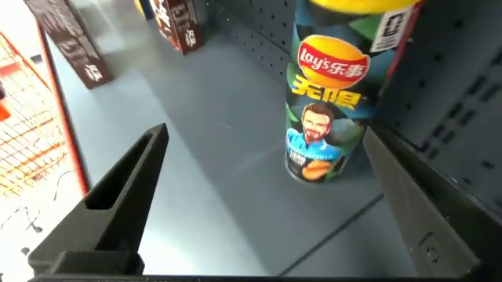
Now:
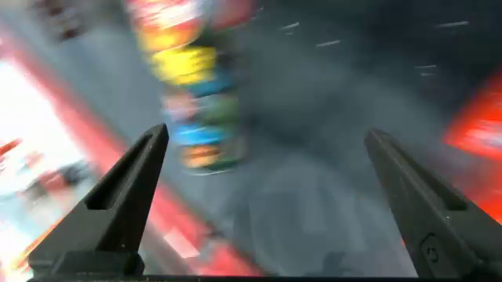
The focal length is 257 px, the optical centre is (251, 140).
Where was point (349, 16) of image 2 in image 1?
[398, 118]
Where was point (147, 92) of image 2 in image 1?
hidden
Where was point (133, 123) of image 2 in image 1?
hidden
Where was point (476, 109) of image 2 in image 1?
out of view
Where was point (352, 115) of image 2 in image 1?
[376, 243]
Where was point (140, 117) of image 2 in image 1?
hidden
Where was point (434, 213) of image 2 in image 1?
on the gripper
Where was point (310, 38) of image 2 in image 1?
hidden
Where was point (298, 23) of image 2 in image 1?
hidden
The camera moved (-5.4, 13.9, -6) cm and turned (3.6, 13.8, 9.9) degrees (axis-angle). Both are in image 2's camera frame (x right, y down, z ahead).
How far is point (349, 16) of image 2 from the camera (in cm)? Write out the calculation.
Match in image 1: (398, 118)
Lens distortion: small
Without the rotation = (398, 118) rotated by (-3.6, -13.8, -9.9) degrees = (320, 118)
Shift in y = 118 - 16 = 102 px
Pixels from centre = 118 - 140 = -22 px
Depth = (focal length * move down - pixels from centre * move ahead) / shift = (257 * 13.9 - (-22) * (-6)) / 102 = (3572.3 - 132) / 102 = 3440.3 / 102 = 33.7 cm
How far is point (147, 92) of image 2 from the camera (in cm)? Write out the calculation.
Match in image 1: hidden, so can't triangulate
Depth: about 38.5 cm
